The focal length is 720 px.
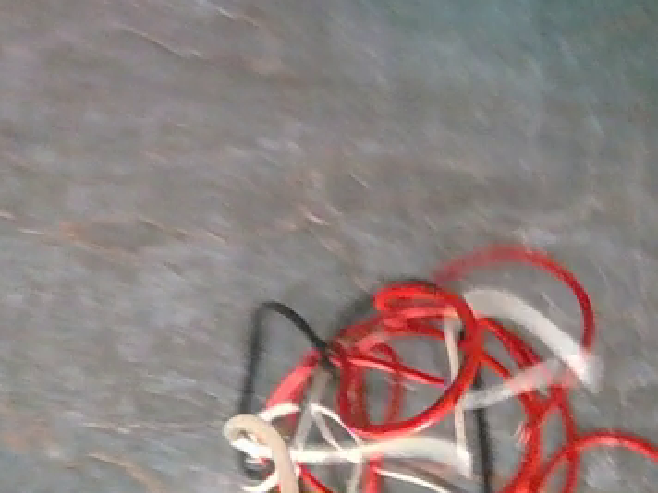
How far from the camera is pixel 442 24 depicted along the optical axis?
276 millimetres

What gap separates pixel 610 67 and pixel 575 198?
4.6 cm

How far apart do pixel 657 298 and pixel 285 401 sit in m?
0.14

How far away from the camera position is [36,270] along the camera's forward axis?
33.9cm

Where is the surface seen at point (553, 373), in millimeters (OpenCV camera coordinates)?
(74, 42, 241)

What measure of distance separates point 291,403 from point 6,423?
0.497 feet

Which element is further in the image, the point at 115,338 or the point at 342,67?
the point at 115,338

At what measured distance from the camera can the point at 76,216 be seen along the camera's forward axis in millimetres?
334

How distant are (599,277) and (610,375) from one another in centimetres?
3.2

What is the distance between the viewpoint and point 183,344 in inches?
11.82

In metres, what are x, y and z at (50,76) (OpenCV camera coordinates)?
(-0.138, -0.084, 0.353)

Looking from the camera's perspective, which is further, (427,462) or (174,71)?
(174,71)

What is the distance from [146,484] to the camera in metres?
0.30

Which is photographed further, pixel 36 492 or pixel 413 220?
pixel 36 492

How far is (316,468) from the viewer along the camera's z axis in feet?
0.88

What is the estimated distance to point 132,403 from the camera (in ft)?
1.00

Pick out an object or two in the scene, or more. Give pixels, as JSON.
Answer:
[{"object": "white cable", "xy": [280, 462]}]

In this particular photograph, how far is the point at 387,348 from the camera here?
264 millimetres
